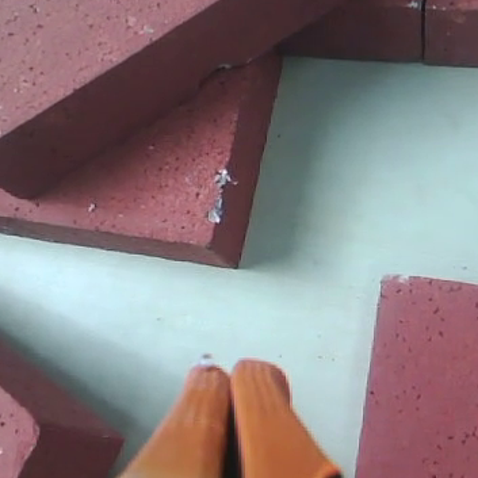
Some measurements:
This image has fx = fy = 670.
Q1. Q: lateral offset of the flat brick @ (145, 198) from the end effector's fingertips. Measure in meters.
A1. 0.039 m to the left

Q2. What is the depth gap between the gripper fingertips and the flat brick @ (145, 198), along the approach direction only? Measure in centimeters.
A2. 19.3 cm

